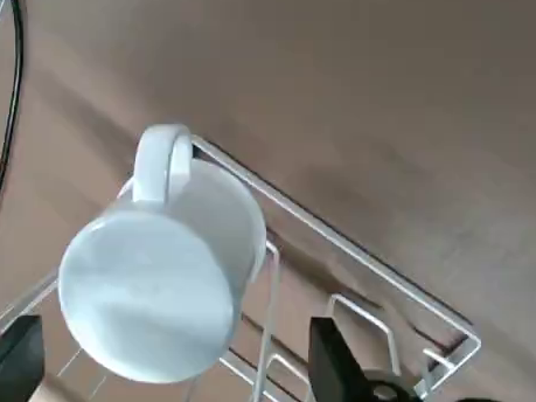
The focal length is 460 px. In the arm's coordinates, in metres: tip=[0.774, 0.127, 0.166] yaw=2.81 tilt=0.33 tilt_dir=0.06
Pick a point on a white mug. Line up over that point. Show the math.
White mug: pixel (160, 282)
Going straight down, the gripper lands at: (178, 324)
Offset right in the picture ≈ -0.006 m
Offset up in the picture ≈ 0.016 m
Picture right, in the arm's axes = (cos(yaw), sin(yaw)) = (cos(2.81), sin(2.81)) = (-0.946, 0.326)
Picture up, in the arm's axes = (-sin(yaw), cos(yaw)) = (-0.326, -0.946)
Move = offset right · picture right + offset up · picture up = -0.006 · (-0.946, 0.326) + 0.016 · (-0.326, -0.946) = (0.000, -0.017) m
Target = tip + move = (0.774, 0.127) + (0.000, -0.017) = (0.774, 0.110) m
Length of the move = √(0.000² + (-0.017)²) = 0.017 m
Lined up to begin with (within 0.02 m)? 0.017 < 0.02, so yes
